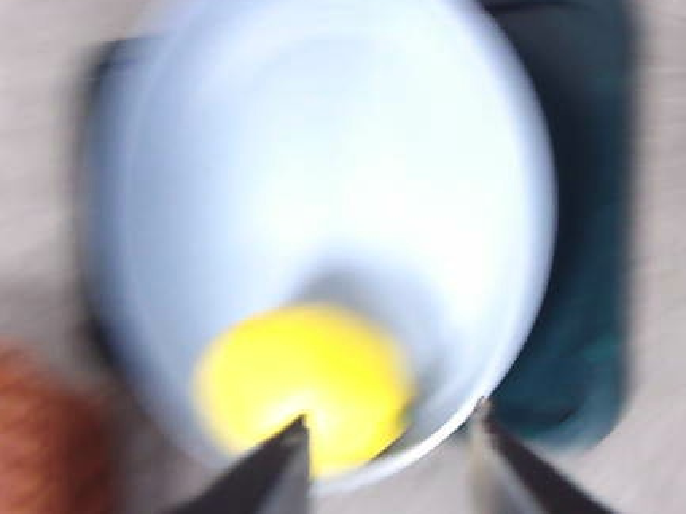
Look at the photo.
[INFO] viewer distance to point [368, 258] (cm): 27.5
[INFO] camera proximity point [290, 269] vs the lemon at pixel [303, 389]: lemon at pixel [303, 389]
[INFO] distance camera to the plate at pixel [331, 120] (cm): 27.7
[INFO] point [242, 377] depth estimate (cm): 24.1
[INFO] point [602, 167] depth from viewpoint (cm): 22.5
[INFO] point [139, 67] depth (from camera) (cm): 30.0
